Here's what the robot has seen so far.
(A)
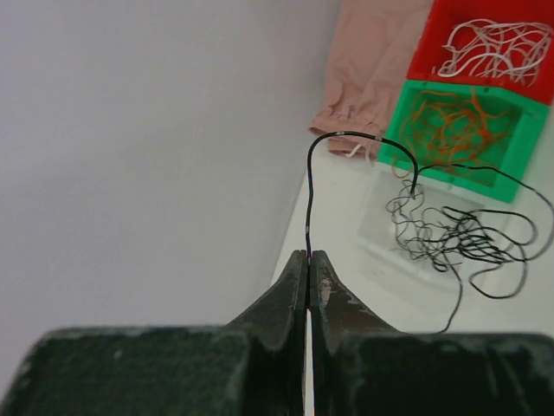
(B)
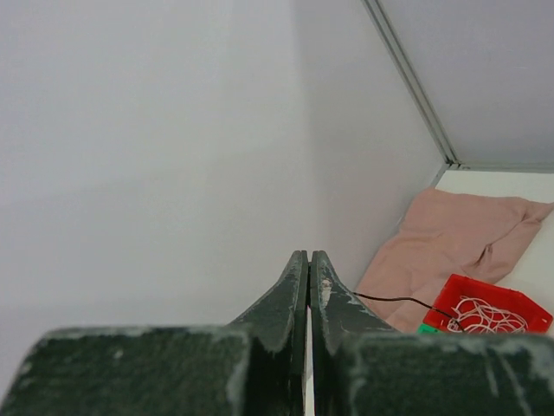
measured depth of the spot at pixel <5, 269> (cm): 59.2
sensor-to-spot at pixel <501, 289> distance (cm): 63.2
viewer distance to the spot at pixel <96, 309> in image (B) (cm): 65.8
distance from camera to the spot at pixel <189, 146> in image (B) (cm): 71.4
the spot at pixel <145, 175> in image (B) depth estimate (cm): 68.1
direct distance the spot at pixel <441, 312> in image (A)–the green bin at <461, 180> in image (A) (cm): 19.2
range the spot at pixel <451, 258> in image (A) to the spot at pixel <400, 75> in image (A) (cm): 28.0
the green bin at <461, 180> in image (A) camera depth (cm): 42.3
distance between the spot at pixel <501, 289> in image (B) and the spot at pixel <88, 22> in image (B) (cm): 82.4
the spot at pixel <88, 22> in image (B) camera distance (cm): 61.6
